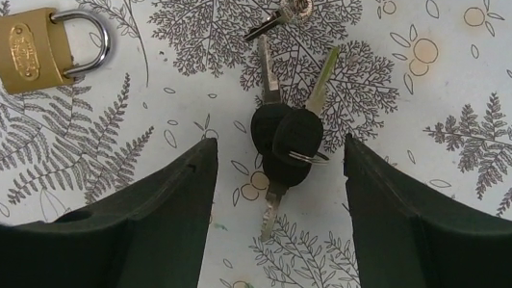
With 12 o'clock as straight ahead, which is closer to the direction of the brass padlock for a viewer at the camera looking where it looks: 3 o'clock or 9 o'clock?
A. 3 o'clock
B. 9 o'clock
B
If the small silver key at [285, 14] and the brass padlock were packed into a tray keeping their left-to-right order from the photo, which end would the small silver key at [285, 14] go in, right or left?
A. left
B. right
B
